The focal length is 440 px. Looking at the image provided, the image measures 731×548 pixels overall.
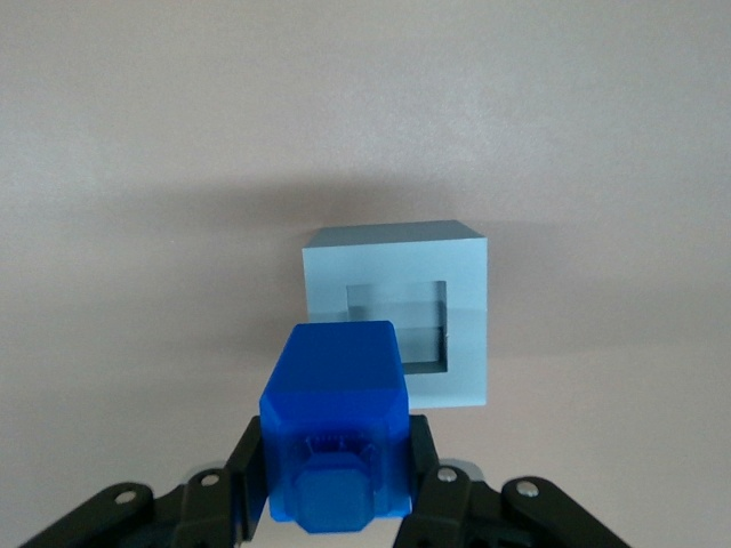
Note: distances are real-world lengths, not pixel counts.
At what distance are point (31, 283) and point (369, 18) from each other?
28.7cm

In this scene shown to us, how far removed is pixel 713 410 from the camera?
324mm

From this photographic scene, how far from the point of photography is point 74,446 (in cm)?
33.2

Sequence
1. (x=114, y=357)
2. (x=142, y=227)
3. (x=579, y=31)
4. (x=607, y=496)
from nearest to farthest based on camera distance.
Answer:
(x=579, y=31), (x=142, y=227), (x=114, y=357), (x=607, y=496)

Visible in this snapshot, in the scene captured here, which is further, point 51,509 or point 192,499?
point 51,509

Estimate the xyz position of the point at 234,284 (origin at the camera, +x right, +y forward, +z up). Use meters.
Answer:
(-0.093, 0.303, -0.007)

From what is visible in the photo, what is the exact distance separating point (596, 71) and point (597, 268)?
0.13 metres

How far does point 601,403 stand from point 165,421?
1.066ft

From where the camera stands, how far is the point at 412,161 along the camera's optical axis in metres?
0.28

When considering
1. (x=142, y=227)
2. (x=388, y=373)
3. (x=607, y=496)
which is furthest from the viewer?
(x=607, y=496)

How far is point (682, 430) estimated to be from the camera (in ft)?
1.08

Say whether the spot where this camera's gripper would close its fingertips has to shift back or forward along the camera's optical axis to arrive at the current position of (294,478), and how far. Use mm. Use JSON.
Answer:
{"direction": "back", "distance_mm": 27}

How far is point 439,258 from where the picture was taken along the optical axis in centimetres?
21.9

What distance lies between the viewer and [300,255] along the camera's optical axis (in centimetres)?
29.8

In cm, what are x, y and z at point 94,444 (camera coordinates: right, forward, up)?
(-21.0, 33.2, -13.0)

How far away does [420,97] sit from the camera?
0.900 feet

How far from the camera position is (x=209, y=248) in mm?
297

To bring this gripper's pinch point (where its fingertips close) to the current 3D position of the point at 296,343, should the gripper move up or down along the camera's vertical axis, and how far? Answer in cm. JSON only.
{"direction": "up", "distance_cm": 2.6}

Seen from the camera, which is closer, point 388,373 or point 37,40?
point 388,373

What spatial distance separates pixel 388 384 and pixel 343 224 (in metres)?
0.17

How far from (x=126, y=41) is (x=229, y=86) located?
6.7cm

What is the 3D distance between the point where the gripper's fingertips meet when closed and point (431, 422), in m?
0.19

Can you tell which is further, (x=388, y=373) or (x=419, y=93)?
(x=419, y=93)

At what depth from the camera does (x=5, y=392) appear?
322 millimetres

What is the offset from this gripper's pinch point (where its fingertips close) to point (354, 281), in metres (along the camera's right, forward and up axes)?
(0.002, 0.067, 0.050)

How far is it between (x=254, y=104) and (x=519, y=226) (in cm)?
18.9

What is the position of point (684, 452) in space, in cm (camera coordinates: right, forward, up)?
(24.0, 33.3, -13.6)
